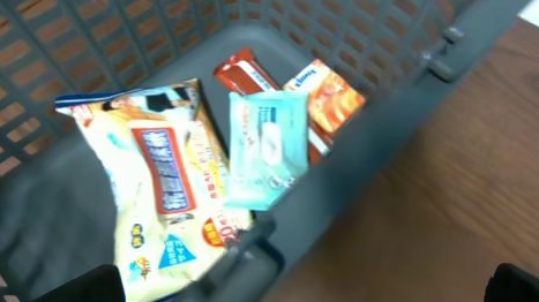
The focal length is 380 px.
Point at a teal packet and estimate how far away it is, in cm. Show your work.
Position in the image: (269, 164)
Edge pixels: (230, 149), (306, 152)
Span in pixels = sqrt((306 - 230)^2 + (152 - 149)^2) = 76 px
Real span: about 7.7 cm
Depth = focal length * real span / span in pixels = 380 * 7.7 / 76 = 38.5 cm
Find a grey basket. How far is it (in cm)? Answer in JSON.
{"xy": [67, 20], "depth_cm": 30.8}
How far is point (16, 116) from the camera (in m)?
0.334
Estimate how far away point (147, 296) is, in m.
0.327
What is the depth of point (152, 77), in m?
0.422
